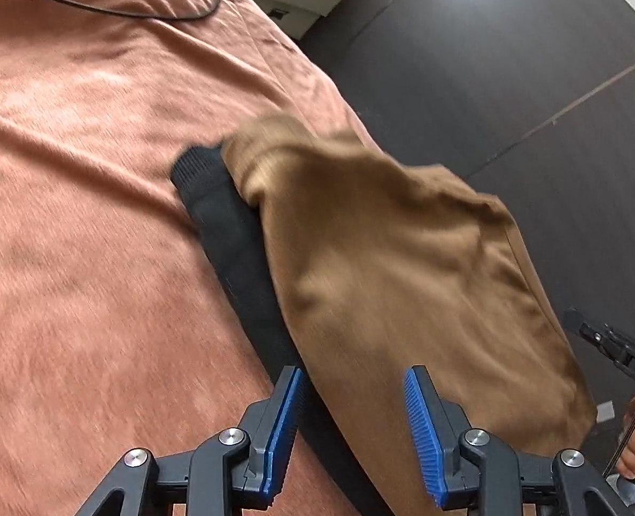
Of the pair the surface at 103,346 and the surface at 591,282, the one farther out is the surface at 591,282.
Measured from the camera, the closer of the surface at 409,463 and the surface at 589,422 is the surface at 409,463.
The camera is separated from the surface at 192,265 by 5.9 inches.
The picture puts the surface at 245,371 at a depth of 5.4 inches.
In camera coordinates, the surface at 445,145 has a depth of 38.3 inches.
Taking depth into account, the surface at 445,145 and the surface at 409,463 are 41.1 inches apart.
distance from the surface at 589,422 to the surface at 245,371 is roughly 13.5 inches
